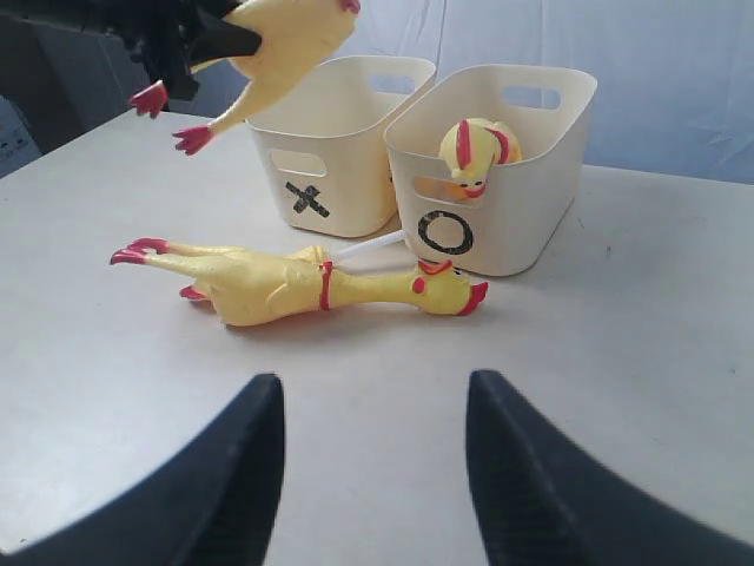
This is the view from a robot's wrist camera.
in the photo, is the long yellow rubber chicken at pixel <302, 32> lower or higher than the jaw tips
In the photo, the long yellow rubber chicken at pixel <302, 32> appears higher than the jaw tips.
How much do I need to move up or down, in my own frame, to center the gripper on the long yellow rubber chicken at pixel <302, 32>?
Jog 0.078 meters up.
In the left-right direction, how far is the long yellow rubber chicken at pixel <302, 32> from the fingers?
0.050 meters left to line up with the long yellow rubber chicken at pixel <302, 32>.
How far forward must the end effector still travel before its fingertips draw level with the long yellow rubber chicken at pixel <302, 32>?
Looks like 0.366 meters.
